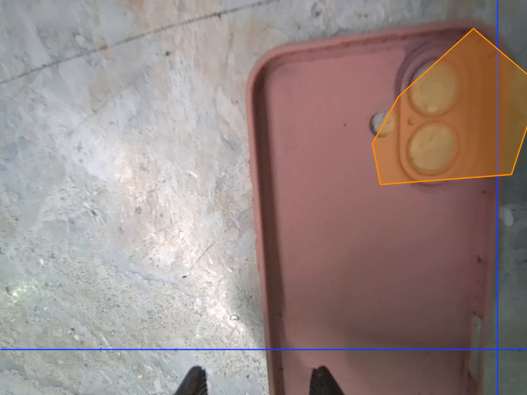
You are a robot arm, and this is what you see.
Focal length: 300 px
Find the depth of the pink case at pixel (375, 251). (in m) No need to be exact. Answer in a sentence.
The z-distance from the camera to the pink case at pixel (375, 251) is 0.11 metres.
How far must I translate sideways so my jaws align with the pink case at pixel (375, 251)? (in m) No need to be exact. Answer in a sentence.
Relative to the jaws, the side-to-side position of the pink case at pixel (375, 251) is 0.04 metres right.
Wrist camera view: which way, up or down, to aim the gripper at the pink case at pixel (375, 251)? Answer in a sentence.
In my own camera frame, to point at the pink case at pixel (375, 251) I have to go up.
